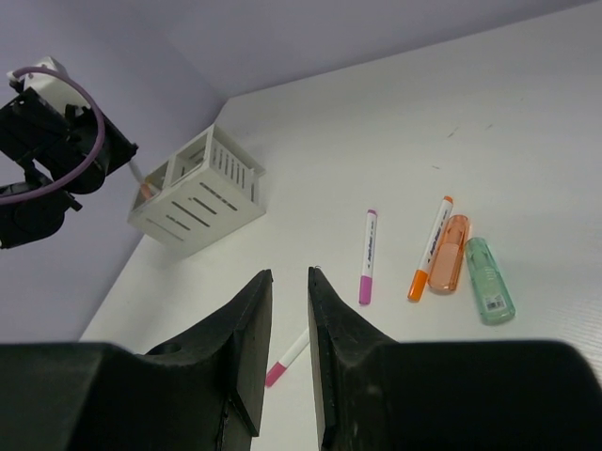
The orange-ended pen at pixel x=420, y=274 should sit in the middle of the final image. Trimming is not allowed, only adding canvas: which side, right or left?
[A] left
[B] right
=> [B]
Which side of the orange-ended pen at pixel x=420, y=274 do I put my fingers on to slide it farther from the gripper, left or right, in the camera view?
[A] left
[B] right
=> [A]
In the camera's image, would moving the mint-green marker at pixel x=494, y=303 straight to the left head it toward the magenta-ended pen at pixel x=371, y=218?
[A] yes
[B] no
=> [A]
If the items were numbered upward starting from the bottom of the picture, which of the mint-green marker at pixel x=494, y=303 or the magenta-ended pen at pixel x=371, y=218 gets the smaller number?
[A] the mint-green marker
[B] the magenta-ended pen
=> [A]
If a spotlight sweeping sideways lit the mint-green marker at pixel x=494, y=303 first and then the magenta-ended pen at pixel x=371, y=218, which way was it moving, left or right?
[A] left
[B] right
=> [A]
